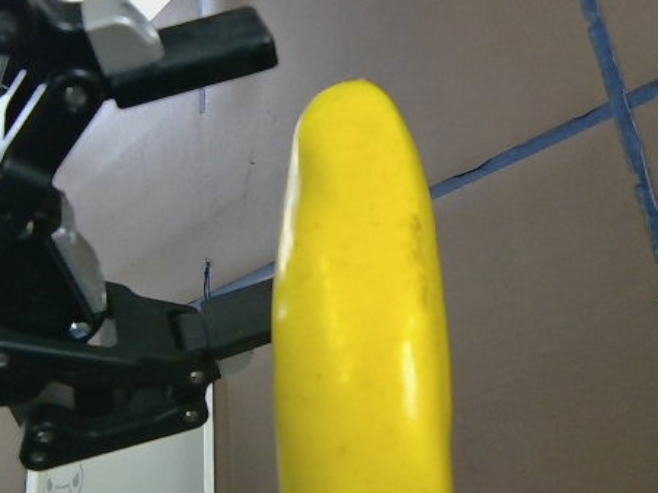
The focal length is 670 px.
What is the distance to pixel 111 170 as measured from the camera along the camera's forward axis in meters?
0.847

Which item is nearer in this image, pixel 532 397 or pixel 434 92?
pixel 532 397

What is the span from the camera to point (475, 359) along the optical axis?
0.410 meters

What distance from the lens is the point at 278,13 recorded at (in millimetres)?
641

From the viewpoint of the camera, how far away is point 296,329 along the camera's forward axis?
0.130m

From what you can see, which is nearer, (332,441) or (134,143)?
(332,441)

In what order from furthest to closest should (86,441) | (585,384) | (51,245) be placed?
(585,384) → (86,441) → (51,245)

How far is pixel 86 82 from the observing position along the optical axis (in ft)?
0.505

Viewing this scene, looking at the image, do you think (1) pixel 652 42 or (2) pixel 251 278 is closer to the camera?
(1) pixel 652 42

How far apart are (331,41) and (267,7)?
0.396 feet

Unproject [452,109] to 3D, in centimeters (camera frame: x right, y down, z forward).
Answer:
(8.4, -9.4, 46.2)

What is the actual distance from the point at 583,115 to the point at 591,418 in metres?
0.170

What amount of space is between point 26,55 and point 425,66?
0.378 metres

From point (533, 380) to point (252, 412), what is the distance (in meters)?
0.253

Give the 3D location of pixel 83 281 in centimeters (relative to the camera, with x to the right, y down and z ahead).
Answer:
(-7.1, 1.0, 19.5)

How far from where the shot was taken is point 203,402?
0.766 feet

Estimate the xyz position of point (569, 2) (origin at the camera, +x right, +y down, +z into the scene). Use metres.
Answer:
(0.147, -0.149, 0.412)

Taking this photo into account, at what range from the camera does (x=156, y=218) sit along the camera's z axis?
0.736 m

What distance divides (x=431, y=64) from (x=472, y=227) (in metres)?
0.131

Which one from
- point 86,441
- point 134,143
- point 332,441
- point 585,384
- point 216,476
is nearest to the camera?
point 332,441

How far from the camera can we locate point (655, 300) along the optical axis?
0.341 metres

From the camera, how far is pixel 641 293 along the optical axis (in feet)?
1.140
